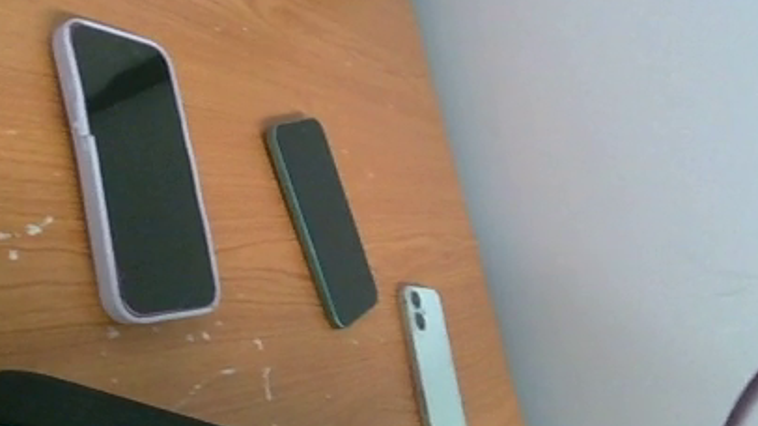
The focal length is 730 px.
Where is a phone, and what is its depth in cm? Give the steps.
Pixel: (144, 206)
Edge pixels: (110, 29), (165, 319)
Apparent size = sqrt((165 - 110)**2 + (319 - 29)**2) = 295 px
Physical size ~ 15.2 cm
Distance = focal length * physical size / apparent size = 730 * 15.2 / 295 = 37.6 cm
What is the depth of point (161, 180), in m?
0.376
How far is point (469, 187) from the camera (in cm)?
84.2
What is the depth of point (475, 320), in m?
0.735
